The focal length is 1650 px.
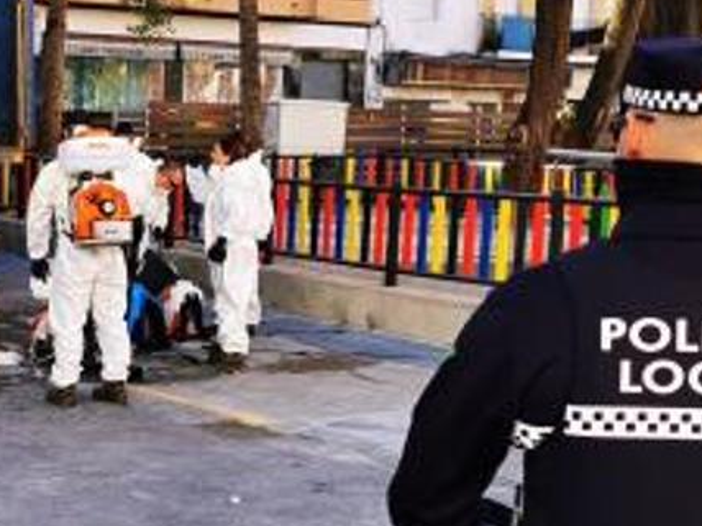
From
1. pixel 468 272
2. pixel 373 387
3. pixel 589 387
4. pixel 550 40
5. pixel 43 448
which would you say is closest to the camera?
pixel 589 387

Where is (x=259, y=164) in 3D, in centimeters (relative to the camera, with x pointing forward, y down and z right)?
(1233, -73, -68)

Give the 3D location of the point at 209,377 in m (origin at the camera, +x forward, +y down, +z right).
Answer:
(11.68, 0.82, -1.01)

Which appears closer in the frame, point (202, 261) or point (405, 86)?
point (202, 261)

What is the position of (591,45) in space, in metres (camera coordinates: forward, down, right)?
(46.53, -5.98, 6.56)

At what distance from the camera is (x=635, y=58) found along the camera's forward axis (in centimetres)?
301

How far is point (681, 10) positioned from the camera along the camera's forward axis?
49.7 feet

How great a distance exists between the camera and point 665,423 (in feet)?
8.82

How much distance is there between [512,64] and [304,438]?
3706 cm

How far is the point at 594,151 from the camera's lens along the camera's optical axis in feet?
68.9

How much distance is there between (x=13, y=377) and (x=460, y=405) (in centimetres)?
899

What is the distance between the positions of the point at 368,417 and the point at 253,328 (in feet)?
12.1

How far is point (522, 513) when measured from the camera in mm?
2854

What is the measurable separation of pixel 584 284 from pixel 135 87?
39.4 meters

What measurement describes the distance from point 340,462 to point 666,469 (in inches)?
249

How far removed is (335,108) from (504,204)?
36.4ft

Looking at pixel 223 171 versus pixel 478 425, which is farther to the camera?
pixel 223 171

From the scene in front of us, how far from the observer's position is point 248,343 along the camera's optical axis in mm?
12785

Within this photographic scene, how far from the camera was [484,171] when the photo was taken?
66.3 ft

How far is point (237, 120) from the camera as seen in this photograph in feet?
98.3

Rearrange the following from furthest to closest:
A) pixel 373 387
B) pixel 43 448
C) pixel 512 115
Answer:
pixel 512 115, pixel 373 387, pixel 43 448

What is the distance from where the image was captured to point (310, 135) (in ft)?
77.3

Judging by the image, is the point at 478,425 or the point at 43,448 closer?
the point at 478,425
